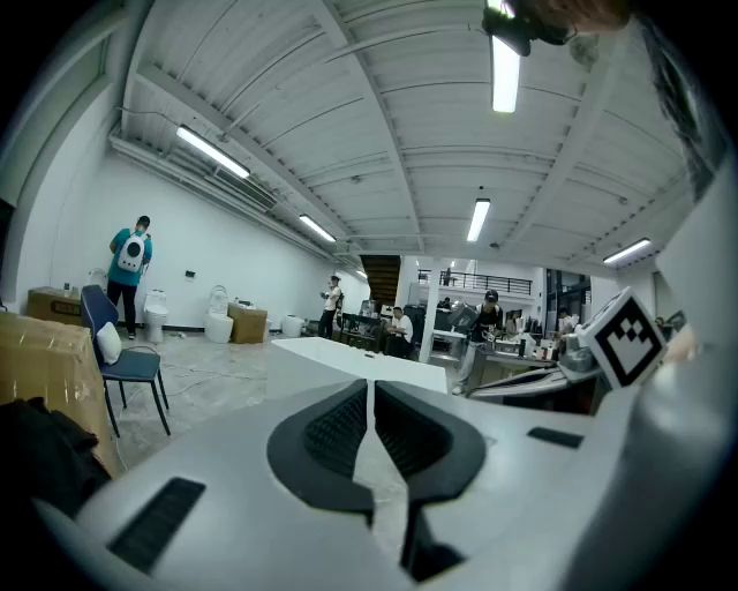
<question>Is distance camera to point column 437, row 209 smaller than 500 centimetres?</question>
<answer>Yes.</answer>
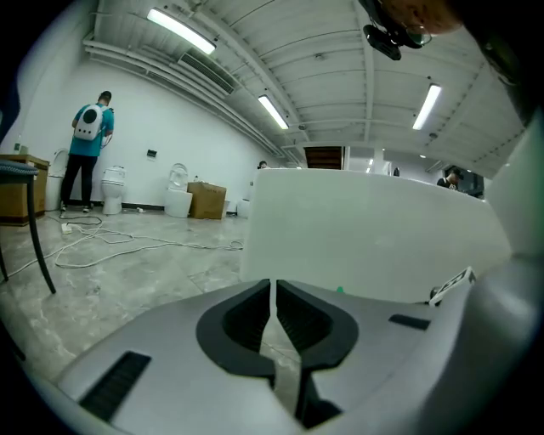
<question>Is distance camera to point column 167, row 129 smaller than 100 centimetres?</question>
<answer>No.</answer>
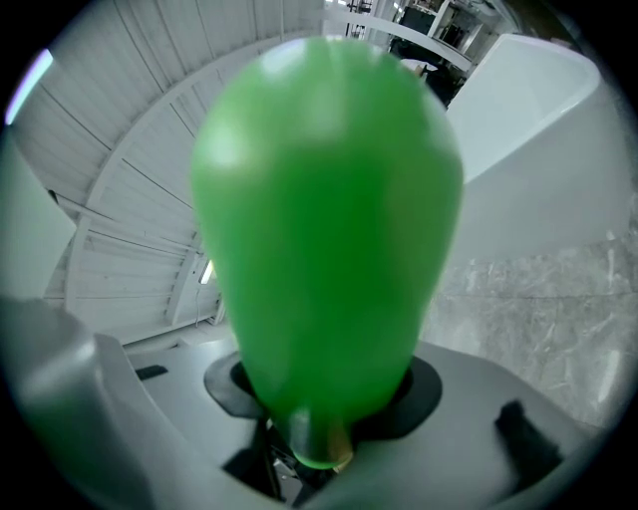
<question>Is distance camera to point column 198, row 242 smaller than 500 centimetres?</question>
<answer>Yes.</answer>
